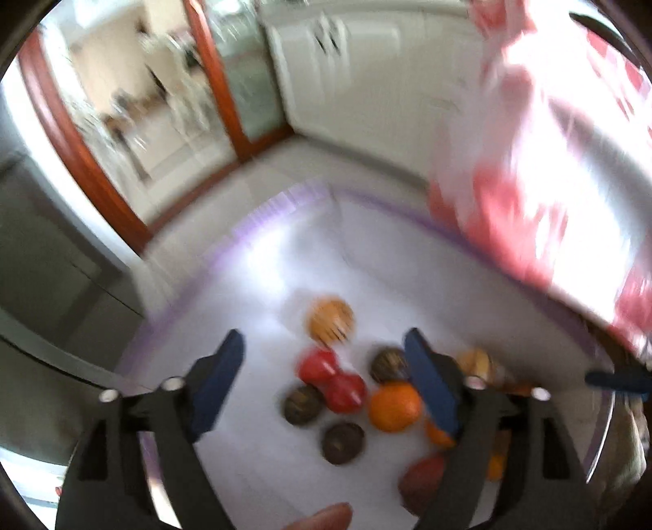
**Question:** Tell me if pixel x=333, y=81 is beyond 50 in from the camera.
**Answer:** no

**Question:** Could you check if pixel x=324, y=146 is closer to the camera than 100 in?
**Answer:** yes

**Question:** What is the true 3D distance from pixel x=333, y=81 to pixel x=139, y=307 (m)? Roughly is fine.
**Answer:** 1.26

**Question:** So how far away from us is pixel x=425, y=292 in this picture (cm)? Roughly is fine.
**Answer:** 22

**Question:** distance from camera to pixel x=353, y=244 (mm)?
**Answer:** 253

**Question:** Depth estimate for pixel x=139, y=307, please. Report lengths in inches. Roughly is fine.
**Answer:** 34

